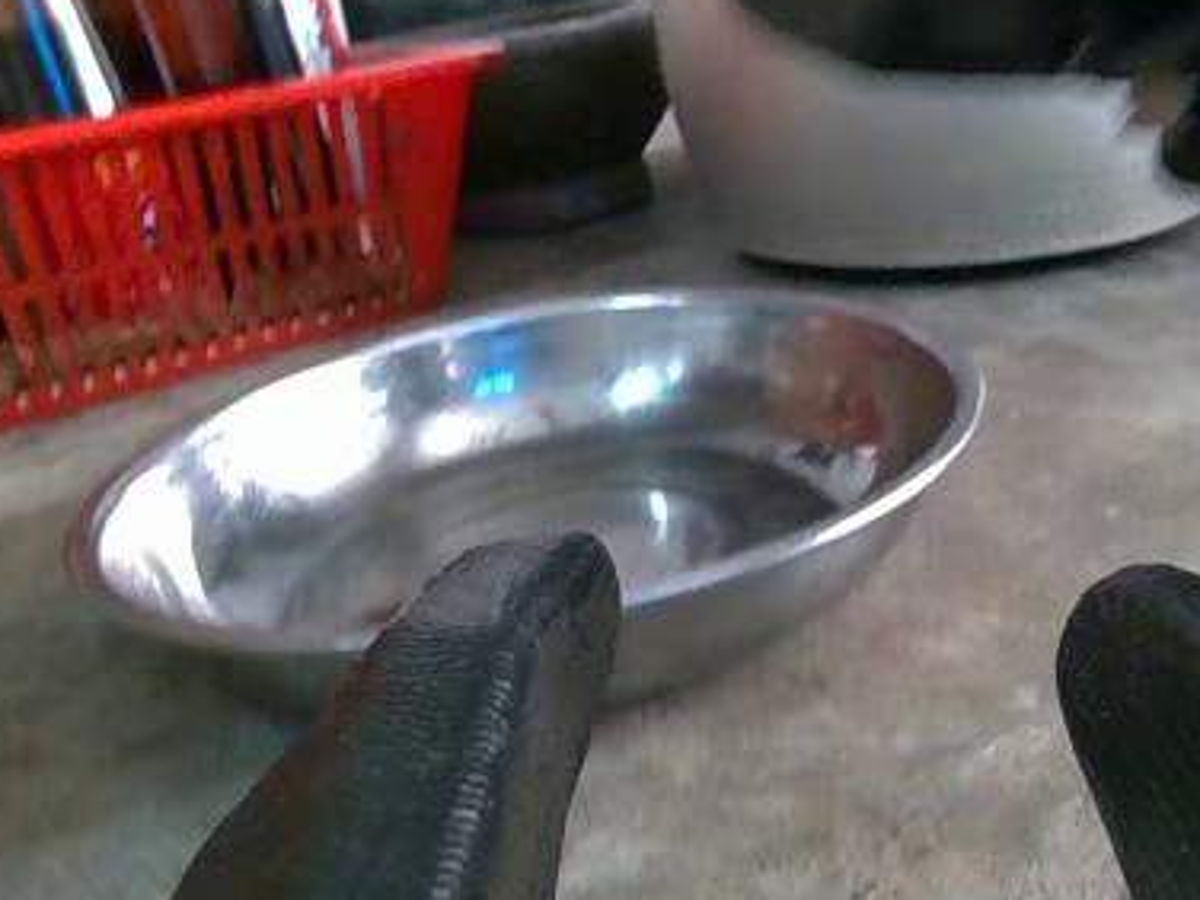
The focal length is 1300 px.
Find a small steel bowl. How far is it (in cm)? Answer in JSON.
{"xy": [748, 445], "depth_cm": 28.0}
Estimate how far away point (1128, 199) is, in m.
0.398
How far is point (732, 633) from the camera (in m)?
0.197
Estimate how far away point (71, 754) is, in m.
0.212
